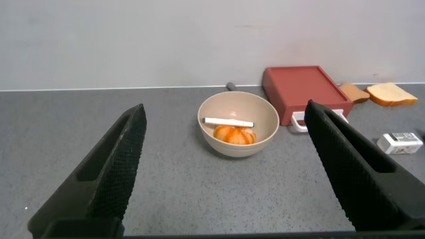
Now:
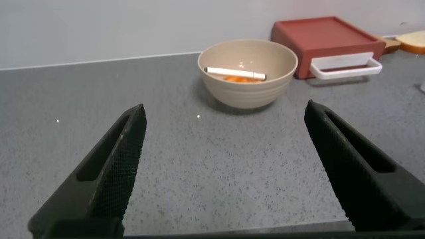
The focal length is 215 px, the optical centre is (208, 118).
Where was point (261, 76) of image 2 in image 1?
[249, 124]
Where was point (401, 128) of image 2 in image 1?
hidden
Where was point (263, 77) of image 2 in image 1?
[251, 125]
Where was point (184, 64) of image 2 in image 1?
[185, 100]
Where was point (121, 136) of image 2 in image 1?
on the gripper
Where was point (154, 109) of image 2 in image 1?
[158, 148]
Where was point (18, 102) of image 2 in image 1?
[38, 131]
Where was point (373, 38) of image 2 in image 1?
[344, 97]
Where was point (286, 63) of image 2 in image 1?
[270, 118]
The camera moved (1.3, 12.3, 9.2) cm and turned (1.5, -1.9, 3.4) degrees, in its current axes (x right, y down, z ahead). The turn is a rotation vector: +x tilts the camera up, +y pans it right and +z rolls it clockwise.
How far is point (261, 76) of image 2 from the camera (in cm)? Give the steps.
Same point in image 1: (249, 124)
Lens distortion: small
With the camera's turn undone = (249, 124) rotated by (-1.5, 1.9, -3.4) degrees = (257, 127)
Parallax in y = 127 - 76 = 51 px
Pixels from centre = 127 - 118 = 9 px
Depth = (focal length · move down - pixels from centre · move ahead) / parallax = (215 · 12.3 - 9 · 9.2) / 51 = (2644.5 - 82.8) / 51 = 2561.7 / 51 = 50.2 cm
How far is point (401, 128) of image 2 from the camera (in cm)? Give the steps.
Same point in image 1: hidden, so can't triangulate
Estimated depth ≈ 39.5 cm
